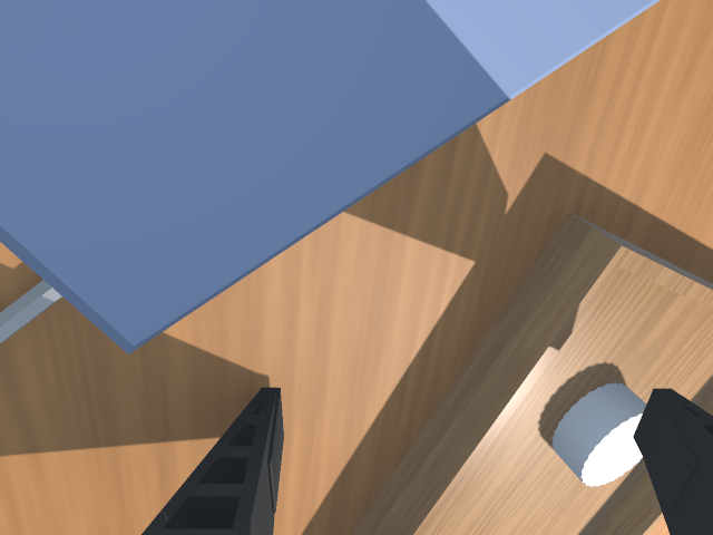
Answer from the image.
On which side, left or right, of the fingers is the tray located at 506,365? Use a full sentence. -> To grasp the tray located at 506,365, the jaws have to slide right.
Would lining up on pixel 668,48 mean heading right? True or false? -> True.
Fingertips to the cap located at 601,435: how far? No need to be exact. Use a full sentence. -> From the end effector fingertips to the cap located at 601,435 it is 0.06 metres.
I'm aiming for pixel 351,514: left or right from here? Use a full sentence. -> The lateral correction needed for pixel 351,514 is to the left.
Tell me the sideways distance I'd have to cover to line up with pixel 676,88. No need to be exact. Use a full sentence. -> The left-right offset of pixel 676,88 with respect to the end effector is 0.05 metres right.
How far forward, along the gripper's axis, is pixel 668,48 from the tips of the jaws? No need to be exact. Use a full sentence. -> Along where the gripper points, the separation between its tips and pixel 668,48 is 0.04 metres.
